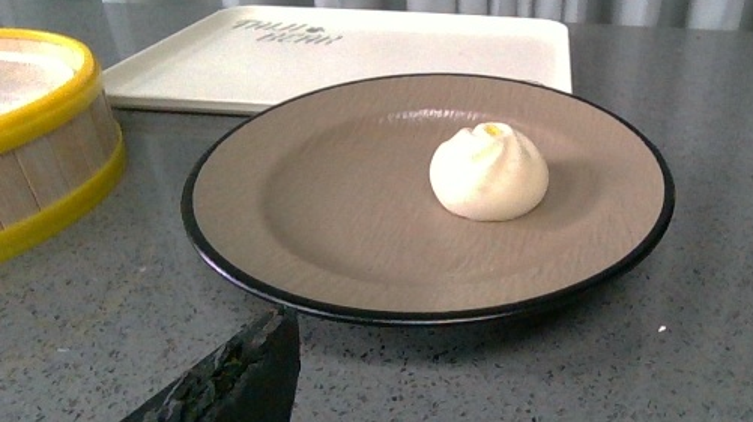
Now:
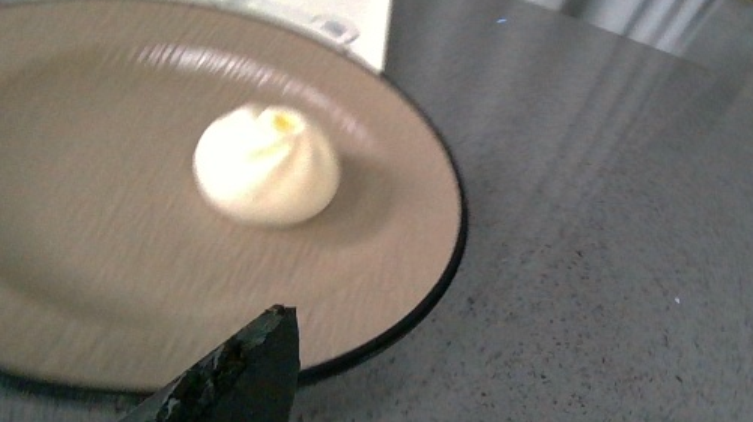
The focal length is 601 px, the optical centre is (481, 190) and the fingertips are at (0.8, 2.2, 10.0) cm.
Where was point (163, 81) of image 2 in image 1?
[399, 135]
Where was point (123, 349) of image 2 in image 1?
[399, 296]
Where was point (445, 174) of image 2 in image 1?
[644, 153]
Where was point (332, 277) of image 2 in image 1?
[557, 244]
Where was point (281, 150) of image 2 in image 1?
[495, 151]
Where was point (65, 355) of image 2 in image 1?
[360, 298]
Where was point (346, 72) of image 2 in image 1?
[539, 97]
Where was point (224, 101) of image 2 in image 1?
[447, 137]
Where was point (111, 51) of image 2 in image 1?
[359, 123]
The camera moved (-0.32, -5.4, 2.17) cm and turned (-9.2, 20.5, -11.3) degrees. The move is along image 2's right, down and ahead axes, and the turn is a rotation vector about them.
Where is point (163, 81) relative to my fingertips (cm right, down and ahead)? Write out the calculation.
Match in image 1: (399, 135)
Lens distortion: small
Corrected for the turn = (399, 135) rotated by (9.2, -20.5, 11.3) degrees = (178, -19)
Parallax in y = -19 - 81 = -100 px
Pixels from centre = -19 - 190 = -209 px
Depth = (focal length * move down - pixels from centre * move ahead) / parallax = (601 * (-5.4) - (-209) * 2.17) / (-100) = (-3245.4 - (-453.53)) / (-100) = -2791.87 / (-100) = 27.9 cm
Right of the camera ≈ -14.9 cm
Down from the camera ≈ -5.1 cm
From the fingertips = (right, down, depth) - fingertips = (-14.9, -5.1, 27.9) - (0.8, 2.2, 10.0) = (-15.7, -7.3, 17.9) cm
Between the fingers? no
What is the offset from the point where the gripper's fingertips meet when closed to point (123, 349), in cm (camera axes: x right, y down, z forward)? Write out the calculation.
Match in image 1: (399, 296)
Lens distortion: small
Corrected for the turn = (399, 296) rotated by (9.2, -20.5, 11.3) degrees = (149, 162)
Parallax in y = 162 - 349 = -187 px
Pixels from centre = 162 - 190 = -28 px
Depth = (focal length * move down - pixels from centre * move ahead) / parallax = (601 * (-5.4) - (-28) * 2.17) / (-187) = (-3245.4 - (-60.76)) / (-187) = -3184.64 / (-187) = 17.0 cm
Right of the camera = (x - centre x) * depth / focal length = (123 - 481) * 17.0 / 601 = -10.1 cm
Down from the camera = (y - centre y) * depth / focal length = (349 - 190) * 17.0 / 601 = 4.5 cm
From the fingertips = (right, down, depth) - fingertips = (-10.1, 4.5, 17.0) - (0.8, 2.2, 10.0) = (-10.9, 2.3, 7.0) cm
Between the fingers? no
